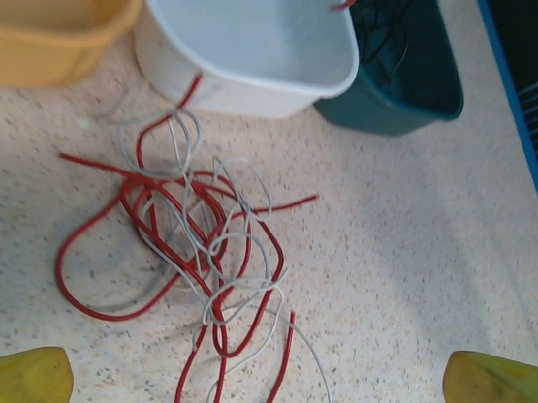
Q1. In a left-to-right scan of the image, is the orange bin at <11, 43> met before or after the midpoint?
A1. Before

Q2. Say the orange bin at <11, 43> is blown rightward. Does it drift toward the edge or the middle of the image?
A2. The middle

